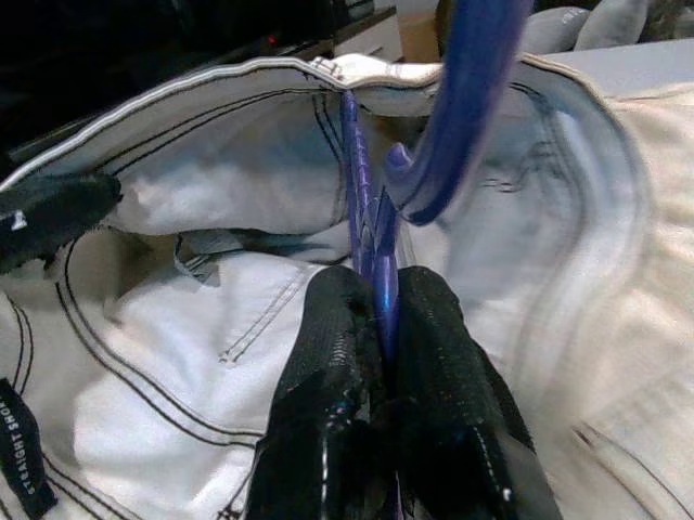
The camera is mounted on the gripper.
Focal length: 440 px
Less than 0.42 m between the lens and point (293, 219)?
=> Yes.
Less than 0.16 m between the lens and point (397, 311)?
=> Yes.
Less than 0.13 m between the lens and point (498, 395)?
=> Yes.
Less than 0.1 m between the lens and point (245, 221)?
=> No.
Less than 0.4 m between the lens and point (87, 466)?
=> Yes.
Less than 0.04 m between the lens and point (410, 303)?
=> No.
